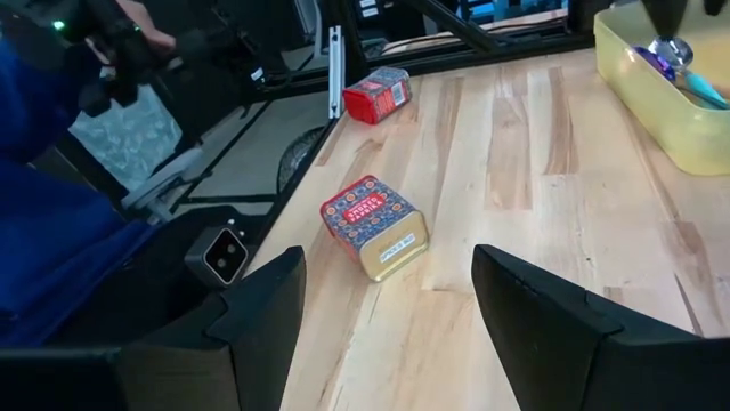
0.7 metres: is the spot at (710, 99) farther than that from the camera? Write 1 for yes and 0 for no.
0
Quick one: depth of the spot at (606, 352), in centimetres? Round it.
Looks like 6 centimetres.
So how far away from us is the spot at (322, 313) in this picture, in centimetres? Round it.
Depth: 32 centimetres.
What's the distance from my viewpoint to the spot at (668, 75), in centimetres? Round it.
Maybe 40 centimetres.
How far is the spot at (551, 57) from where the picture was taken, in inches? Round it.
It's 21 inches away.
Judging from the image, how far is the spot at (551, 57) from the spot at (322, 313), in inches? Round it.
19 inches or so.
